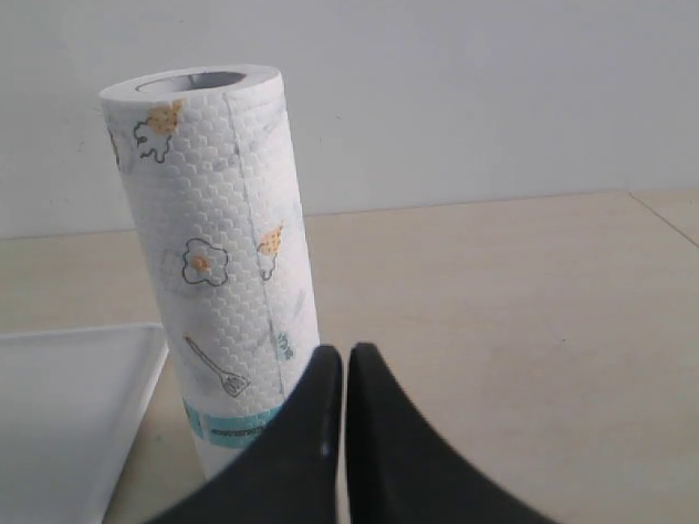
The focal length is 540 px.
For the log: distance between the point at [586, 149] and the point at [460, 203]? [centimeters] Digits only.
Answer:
16.4
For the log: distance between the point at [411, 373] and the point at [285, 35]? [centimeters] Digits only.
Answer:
39.3
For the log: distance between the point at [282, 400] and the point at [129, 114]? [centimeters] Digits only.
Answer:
16.0
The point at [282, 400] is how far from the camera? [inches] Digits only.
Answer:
11.4
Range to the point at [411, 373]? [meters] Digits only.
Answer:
0.429
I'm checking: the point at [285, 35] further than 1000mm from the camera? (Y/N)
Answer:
N
